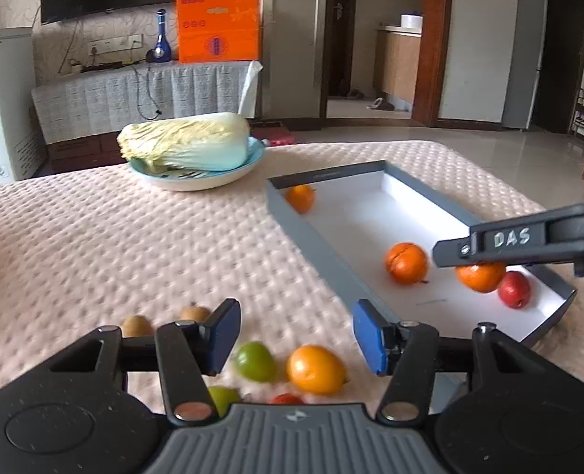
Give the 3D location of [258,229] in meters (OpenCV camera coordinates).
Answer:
(-0.036, -0.008, 0.385)

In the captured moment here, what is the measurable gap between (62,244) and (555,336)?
512 mm

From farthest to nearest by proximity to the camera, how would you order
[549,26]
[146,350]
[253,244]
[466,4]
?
[549,26] > [466,4] > [253,244] > [146,350]

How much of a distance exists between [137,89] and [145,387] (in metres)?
1.667

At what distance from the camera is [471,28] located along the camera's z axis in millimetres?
2134

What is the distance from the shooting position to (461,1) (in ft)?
6.525

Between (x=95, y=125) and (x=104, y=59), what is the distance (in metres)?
0.518

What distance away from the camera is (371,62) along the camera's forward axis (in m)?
3.272

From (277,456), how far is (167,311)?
0.247 meters

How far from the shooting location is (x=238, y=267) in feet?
1.080

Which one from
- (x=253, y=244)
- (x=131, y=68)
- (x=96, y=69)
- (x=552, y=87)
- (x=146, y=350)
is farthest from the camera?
(x=552, y=87)

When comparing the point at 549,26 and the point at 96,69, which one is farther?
the point at 549,26

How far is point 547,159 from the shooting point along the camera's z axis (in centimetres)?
229.9

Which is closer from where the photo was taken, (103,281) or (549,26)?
(103,281)

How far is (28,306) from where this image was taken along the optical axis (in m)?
0.257

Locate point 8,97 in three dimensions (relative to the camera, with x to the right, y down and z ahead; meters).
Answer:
(-1.404, -0.670, 1.204)

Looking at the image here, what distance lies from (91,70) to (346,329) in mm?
2080

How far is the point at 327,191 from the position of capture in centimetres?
43.0

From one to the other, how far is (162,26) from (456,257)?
1976 mm

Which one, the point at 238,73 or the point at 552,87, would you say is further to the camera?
the point at 552,87

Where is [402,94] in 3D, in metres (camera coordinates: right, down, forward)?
(1.024, -1.320, 2.970)

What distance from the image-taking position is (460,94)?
8.015 ft

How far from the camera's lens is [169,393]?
65 millimetres
